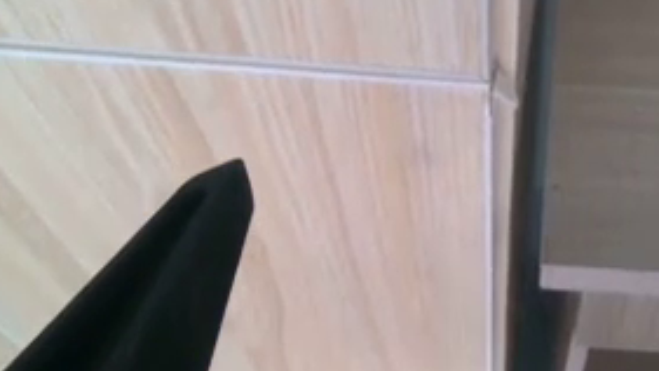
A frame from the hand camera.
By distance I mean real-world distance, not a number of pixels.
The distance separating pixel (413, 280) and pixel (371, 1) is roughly 25 cm.
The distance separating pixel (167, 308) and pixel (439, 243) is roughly 40 cm.
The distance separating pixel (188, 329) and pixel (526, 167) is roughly 40 cm.
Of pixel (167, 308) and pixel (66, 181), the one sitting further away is pixel (66, 181).
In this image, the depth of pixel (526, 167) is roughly 49 cm.
